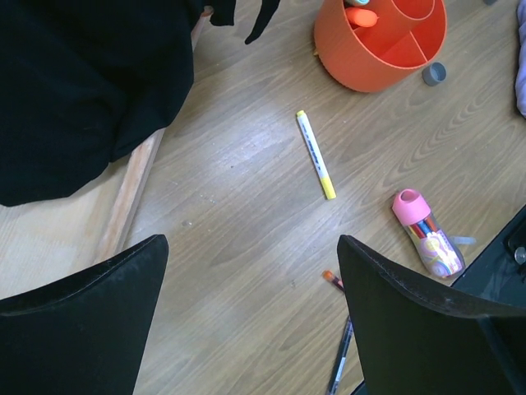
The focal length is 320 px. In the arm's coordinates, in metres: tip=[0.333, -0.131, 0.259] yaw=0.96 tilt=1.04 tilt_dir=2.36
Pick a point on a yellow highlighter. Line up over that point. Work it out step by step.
Yellow highlighter: pixel (309, 137)
Going straight down, the gripper lands at: (201, 246)
Error right in the picture ≈ 0.134 m
Error up in the picture ≈ 0.140 m
Picture right, in the arm's axes = (cos(yaw), sin(yaw)) = (cos(0.96), sin(0.96)) = (0.574, 0.819)
Picture up, in the arm's axes = (-sin(yaw), cos(yaw)) = (-0.819, 0.574)
Move = error right · picture right + error up · picture up = 0.134 · (0.574, 0.819) + 0.140 · (-0.819, 0.574) = (-0.038, 0.190) m
Goal = tip + move = (0.333, -0.131) + (-0.038, 0.190) = (0.295, 0.059) m
Length of the move = √((-0.038)² + 0.190²) = 0.194 m
Lined up before the move (within 0.02 m)? 0.194 ≥ 0.02, so no
